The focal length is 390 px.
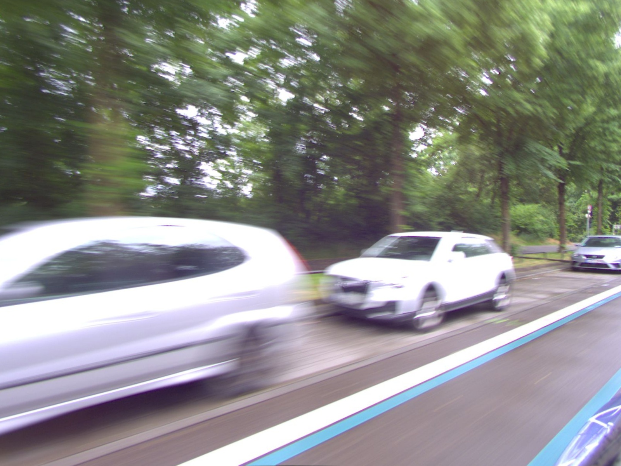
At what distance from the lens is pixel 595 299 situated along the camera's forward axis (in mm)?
8987

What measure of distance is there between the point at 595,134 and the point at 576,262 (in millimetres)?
8912

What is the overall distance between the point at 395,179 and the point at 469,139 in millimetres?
10515

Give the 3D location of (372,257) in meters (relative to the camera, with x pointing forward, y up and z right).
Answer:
(6.84, -0.42, 1.09)

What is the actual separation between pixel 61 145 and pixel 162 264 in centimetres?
825

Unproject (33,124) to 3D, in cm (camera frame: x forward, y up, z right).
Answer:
(969, 274, -721)

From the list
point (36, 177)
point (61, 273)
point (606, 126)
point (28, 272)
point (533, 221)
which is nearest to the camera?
point (28, 272)

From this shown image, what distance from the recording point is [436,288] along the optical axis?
6291mm

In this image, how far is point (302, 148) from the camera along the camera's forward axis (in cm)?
1411

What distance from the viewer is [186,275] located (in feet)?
13.5

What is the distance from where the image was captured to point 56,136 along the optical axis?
10.2 metres

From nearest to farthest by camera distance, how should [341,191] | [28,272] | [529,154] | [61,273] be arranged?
[28,272] < [61,273] < [529,154] < [341,191]

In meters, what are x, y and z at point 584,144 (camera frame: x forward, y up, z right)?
(21.04, 4.49, 14.47)

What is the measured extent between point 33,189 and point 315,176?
10548 millimetres

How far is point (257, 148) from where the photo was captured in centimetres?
2024

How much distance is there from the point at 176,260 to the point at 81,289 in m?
1.03

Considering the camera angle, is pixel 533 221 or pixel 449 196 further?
pixel 533 221

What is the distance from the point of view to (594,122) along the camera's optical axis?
18.8 meters

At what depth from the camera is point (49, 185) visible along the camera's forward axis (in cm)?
1263

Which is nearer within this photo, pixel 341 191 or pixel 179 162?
pixel 179 162

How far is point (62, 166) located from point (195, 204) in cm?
406

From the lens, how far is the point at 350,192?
22060 millimetres

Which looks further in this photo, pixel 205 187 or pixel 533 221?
pixel 533 221
